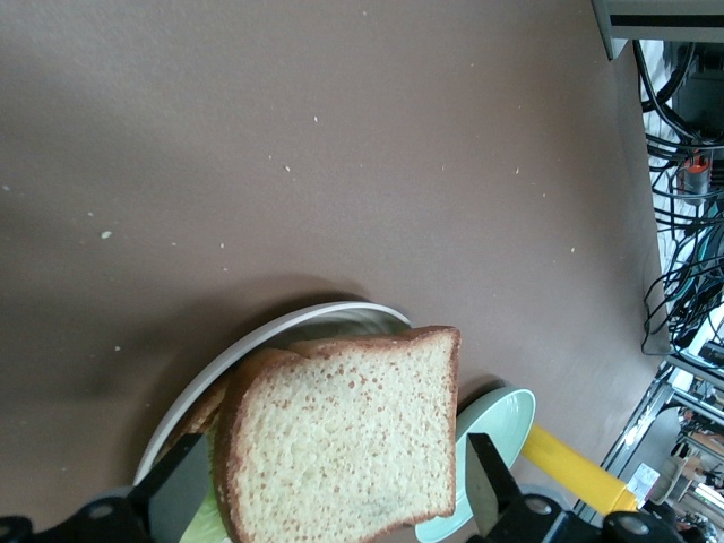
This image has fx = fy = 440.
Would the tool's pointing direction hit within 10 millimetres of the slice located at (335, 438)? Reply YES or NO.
NO
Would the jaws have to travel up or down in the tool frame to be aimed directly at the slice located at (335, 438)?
down
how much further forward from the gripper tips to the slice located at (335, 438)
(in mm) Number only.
48
